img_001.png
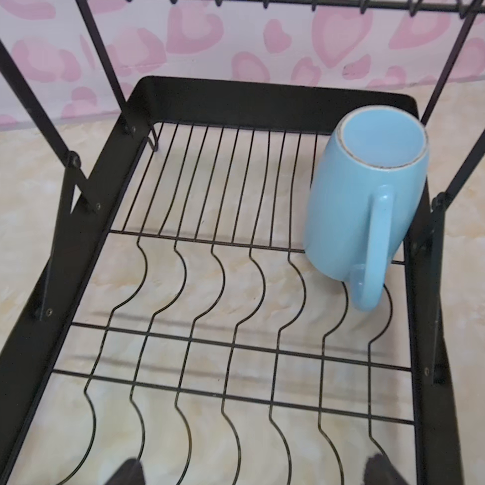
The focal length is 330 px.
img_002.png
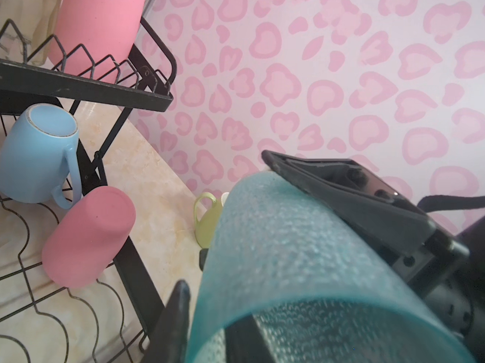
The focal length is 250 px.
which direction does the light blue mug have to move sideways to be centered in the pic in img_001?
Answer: left
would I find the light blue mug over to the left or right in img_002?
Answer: left
